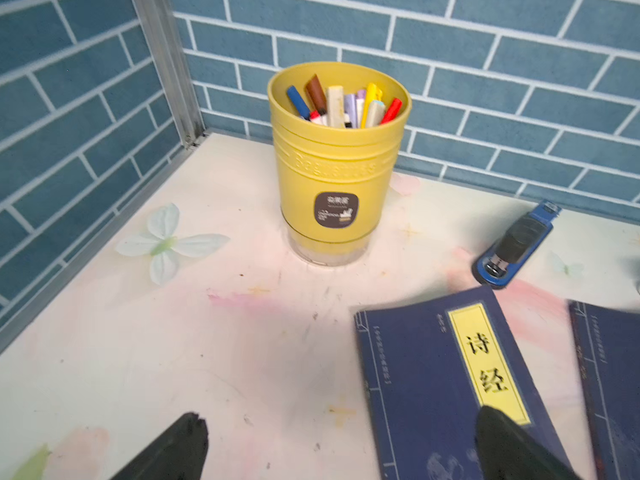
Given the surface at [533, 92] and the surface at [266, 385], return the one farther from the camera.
The surface at [533, 92]
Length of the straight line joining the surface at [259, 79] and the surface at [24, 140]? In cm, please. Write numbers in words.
Twenty-eight centimetres
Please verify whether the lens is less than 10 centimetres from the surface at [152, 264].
Nope
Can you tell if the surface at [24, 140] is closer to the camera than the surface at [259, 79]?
Yep
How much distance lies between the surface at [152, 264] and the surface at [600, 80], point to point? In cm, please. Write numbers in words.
Fifty-four centimetres
